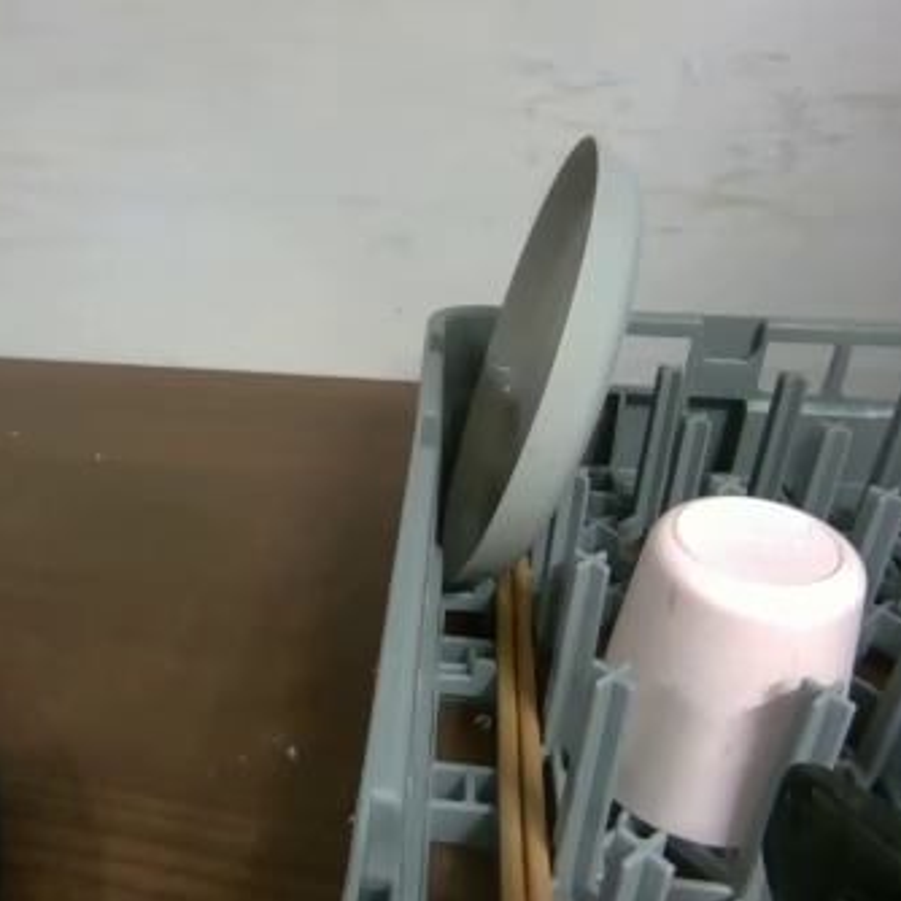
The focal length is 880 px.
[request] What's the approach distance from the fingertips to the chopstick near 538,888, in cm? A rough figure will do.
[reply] about 10 cm
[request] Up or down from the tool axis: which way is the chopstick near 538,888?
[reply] down
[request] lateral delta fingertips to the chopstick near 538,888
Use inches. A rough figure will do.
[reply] right by 2 in
